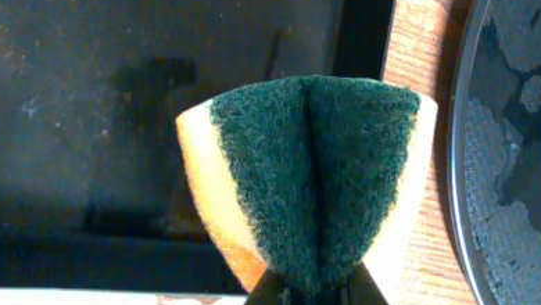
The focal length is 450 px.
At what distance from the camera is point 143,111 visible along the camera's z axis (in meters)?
0.187

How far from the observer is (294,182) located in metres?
0.086

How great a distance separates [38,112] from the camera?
178mm

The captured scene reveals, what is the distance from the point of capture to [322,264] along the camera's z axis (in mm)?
81

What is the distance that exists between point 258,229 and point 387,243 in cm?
2.4

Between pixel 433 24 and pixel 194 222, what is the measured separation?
149mm

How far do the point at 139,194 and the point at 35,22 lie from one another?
7.6 cm

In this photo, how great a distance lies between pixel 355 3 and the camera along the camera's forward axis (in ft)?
0.633

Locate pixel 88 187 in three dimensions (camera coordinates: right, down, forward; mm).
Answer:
(-71, 14, 186)

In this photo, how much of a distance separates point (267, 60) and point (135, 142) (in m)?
0.064

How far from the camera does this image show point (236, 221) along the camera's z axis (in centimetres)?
8.7

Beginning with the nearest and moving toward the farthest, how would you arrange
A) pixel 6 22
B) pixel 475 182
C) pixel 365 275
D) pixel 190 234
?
pixel 365 275 < pixel 6 22 < pixel 190 234 < pixel 475 182

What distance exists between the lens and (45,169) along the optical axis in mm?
181

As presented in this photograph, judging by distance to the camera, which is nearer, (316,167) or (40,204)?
(316,167)

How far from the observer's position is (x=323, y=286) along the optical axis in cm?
7.9

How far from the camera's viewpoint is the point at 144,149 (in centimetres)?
18.9

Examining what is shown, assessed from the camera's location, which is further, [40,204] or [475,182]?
[475,182]

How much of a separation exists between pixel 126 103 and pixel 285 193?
0.393 ft

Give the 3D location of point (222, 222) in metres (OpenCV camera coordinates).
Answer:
(-0.009, 0.013, 0.090)

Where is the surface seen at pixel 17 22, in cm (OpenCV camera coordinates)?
(-9.3, -4.8, 17.2)

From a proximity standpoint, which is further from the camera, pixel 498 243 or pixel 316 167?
pixel 498 243

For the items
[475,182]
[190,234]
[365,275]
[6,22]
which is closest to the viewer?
[365,275]

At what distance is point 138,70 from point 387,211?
133 millimetres
